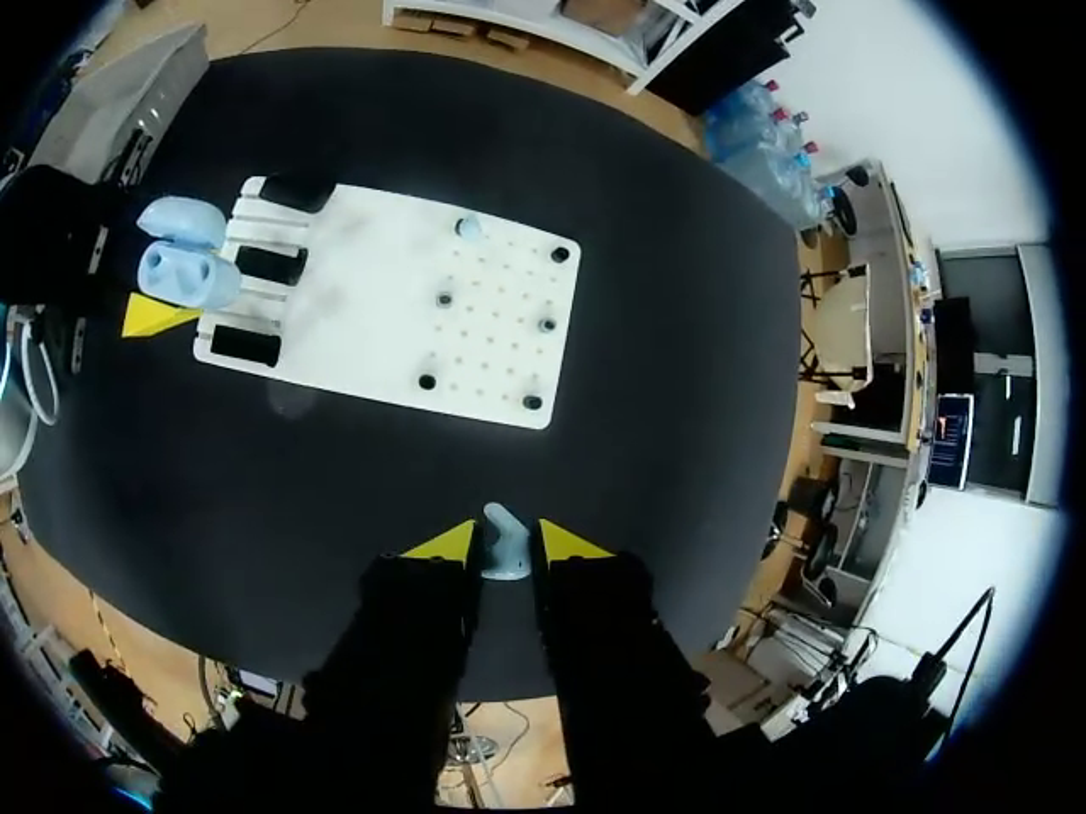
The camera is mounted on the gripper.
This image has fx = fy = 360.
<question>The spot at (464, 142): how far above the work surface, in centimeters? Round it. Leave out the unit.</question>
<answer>0</answer>
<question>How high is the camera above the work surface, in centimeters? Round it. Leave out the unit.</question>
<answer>27</answer>
